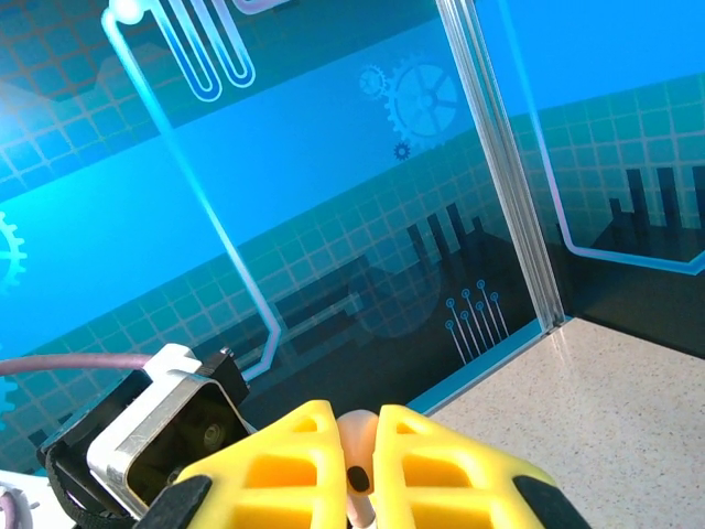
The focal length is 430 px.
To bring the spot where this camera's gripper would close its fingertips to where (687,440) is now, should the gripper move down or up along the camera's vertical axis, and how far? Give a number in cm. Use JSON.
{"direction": "down", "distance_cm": 17.7}

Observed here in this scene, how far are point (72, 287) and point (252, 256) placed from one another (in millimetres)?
256

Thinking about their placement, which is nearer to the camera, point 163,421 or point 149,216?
point 163,421

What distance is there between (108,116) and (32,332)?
31.9cm

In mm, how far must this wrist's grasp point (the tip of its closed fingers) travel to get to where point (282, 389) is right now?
677

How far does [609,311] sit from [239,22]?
2.519 feet

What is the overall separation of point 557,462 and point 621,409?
0.126 meters

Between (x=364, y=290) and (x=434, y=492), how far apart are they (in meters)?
0.699

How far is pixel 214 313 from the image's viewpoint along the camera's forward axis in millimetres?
678

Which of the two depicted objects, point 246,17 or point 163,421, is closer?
point 163,421

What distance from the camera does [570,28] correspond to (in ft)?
1.907

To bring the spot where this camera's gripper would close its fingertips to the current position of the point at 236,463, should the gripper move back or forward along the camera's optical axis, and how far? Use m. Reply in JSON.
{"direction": "back", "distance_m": 0.026}

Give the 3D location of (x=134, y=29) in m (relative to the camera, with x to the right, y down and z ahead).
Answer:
(-0.297, -0.325, 0.579)

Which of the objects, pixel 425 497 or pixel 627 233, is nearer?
pixel 425 497

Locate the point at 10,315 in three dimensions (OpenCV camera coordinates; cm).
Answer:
(-47.1, 6.4, 58.4)

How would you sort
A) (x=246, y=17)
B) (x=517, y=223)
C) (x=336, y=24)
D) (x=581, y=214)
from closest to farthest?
(x=246, y=17), (x=336, y=24), (x=581, y=214), (x=517, y=223)

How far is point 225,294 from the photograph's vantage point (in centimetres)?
68.0

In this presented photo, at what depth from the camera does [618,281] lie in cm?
70.9

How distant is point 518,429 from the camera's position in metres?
0.649

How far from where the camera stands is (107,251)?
0.613 m

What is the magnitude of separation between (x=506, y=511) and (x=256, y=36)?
707mm

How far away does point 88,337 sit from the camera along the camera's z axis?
0.622 metres

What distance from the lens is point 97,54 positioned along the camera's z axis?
570 mm

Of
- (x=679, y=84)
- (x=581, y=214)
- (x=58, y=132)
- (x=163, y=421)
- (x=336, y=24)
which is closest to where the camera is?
(x=163, y=421)

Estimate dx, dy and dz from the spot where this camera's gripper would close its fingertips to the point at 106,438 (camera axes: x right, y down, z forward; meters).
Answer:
(-0.090, 0.026, 0.060)

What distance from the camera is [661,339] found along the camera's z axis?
683 millimetres

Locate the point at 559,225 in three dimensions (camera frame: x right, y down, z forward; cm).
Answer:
(36.9, -7.8, 77.2)
